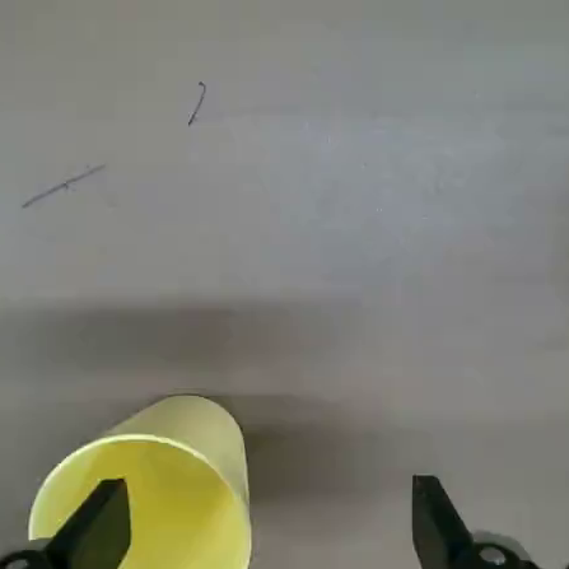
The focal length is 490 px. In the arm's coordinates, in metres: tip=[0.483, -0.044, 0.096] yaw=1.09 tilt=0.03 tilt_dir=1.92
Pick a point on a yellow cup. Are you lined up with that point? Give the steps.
Yellow cup: at (186, 540)
Going straight down, the gripper lands at: (281, 399)
Gap right in the image ~ -0.040 m
Gap up in the image ~ -0.048 m
Image right, in the arm's axes = (cos(yaw), sin(yaw)) = (cos(1.09), sin(1.09)) = (0.462, 0.887)
Image up, in the arm's axes = (-sin(yaw), cos(yaw)) = (-0.887, 0.462)
Move = gap right * image right + gap up * image up = -0.040 * (0.462, 0.887) + (-0.048) * (-0.887, 0.462) = (0.024, -0.058) m
Goal = tip + move = (0.483, -0.044) + (0.024, -0.058) = (0.507, -0.102) m
Distance to move = sqrt(0.024**2 + (-0.058)**2) = 0.063 m
Lined up (within 0.02 m)? 0.063 >= 0.02, so no
